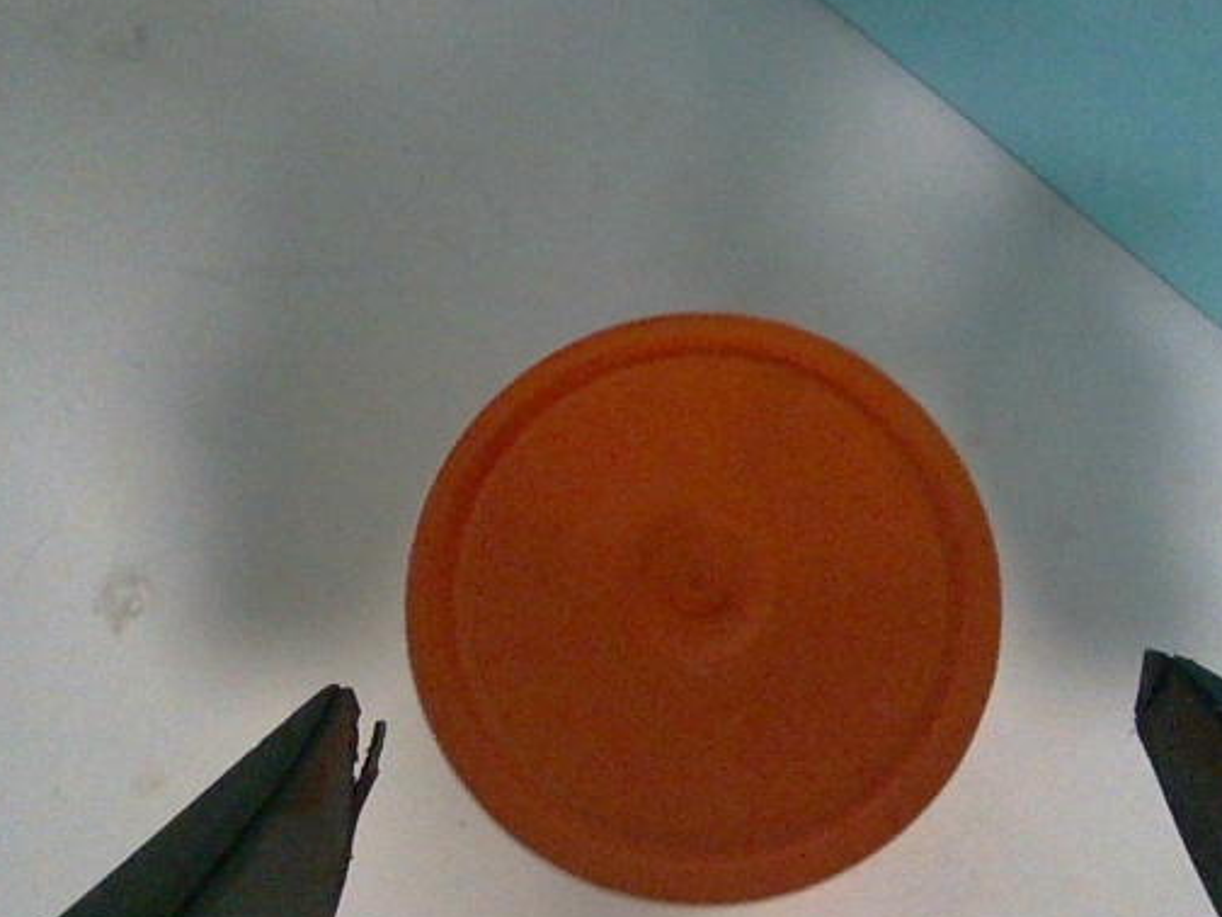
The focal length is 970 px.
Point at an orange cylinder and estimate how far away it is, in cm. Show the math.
Position in the image: (706, 602)
Endpoints: (408, 610), (1000, 610)
Apparent size = 1000 - 408 = 592 px
Real size: about 4.5 cm
Depth = focal length * real size / apparent size = 970 * 4.5 / 592 = 7.4 cm
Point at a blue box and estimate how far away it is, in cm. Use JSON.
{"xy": [1165, 78], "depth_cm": 12.8}
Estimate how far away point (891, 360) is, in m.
0.162
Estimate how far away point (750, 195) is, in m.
0.172
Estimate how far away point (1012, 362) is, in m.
0.160
